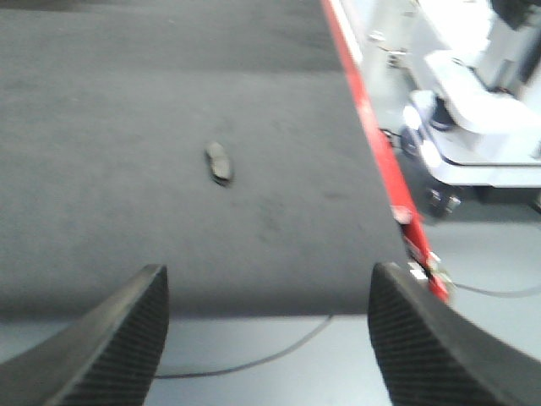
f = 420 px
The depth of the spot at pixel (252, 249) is 24.7 inches.
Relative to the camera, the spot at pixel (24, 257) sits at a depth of 23.2 inches.
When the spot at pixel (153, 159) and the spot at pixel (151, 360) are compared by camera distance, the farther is the spot at pixel (153, 159).
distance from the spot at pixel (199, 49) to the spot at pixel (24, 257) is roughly 25.8 inches
